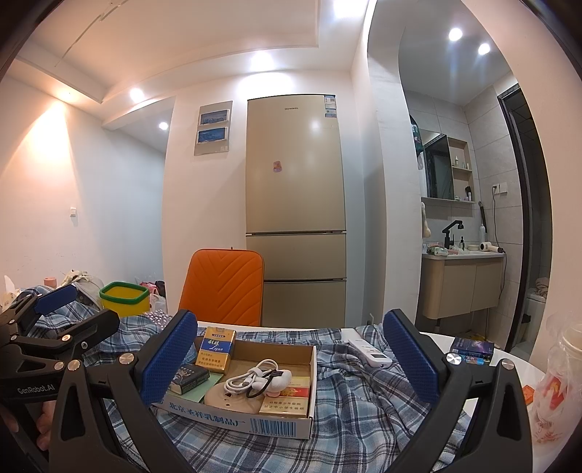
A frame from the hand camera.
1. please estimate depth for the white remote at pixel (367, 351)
Close to 33.7cm.
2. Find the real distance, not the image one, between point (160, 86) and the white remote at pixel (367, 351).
About 260.5cm.
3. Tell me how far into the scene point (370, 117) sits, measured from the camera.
I'd say 125.8cm.
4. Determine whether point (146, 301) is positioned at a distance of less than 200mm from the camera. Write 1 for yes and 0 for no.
0
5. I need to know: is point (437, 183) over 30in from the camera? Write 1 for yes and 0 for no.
1
